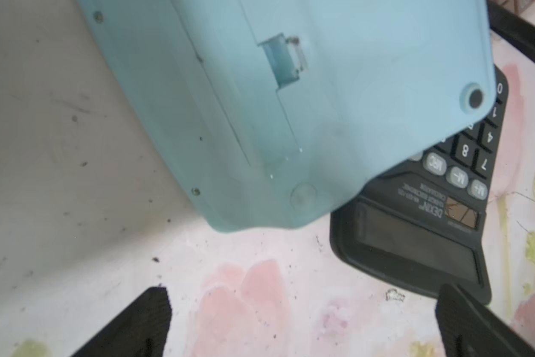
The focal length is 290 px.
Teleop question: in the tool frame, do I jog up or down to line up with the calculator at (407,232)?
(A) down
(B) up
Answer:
A
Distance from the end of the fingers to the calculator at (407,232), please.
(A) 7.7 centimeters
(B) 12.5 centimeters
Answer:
A
